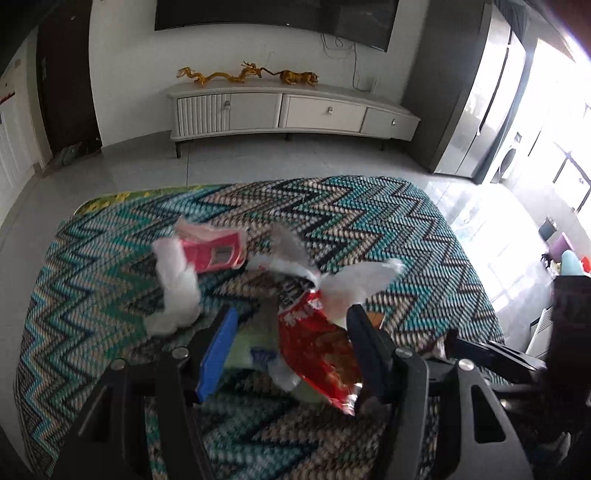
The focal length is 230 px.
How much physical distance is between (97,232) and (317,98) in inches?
52.87

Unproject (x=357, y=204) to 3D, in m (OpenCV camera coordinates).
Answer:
(0.083, -0.057, 0.280)

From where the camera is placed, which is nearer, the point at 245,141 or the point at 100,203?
the point at 100,203

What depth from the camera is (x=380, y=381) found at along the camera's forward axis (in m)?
0.07

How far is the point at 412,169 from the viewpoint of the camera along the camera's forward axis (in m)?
1.51

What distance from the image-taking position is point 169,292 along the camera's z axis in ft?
0.47

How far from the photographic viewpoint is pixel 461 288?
21.8cm

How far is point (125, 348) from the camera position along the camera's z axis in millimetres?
132

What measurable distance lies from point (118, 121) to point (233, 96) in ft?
2.68

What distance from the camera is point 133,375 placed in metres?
0.06

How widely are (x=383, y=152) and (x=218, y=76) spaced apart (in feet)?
4.38

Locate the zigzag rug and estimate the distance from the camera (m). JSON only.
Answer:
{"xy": [369, 221], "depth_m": 0.263}

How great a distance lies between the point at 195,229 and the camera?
0.18 m

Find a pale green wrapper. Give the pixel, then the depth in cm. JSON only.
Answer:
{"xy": [250, 343], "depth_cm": 15.5}

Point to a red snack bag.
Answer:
(314, 343)

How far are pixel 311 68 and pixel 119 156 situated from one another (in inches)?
55.94

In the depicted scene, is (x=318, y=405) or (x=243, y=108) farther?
(x=243, y=108)

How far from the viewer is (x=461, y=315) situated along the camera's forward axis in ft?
0.64

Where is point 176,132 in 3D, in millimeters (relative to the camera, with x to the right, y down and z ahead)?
(-642, -639, 1015)

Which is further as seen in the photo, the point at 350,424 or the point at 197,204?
the point at 197,204

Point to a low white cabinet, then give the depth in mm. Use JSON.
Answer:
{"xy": [296, 107], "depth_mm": 1152}

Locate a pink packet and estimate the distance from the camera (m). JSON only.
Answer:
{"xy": [218, 253], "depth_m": 0.181}
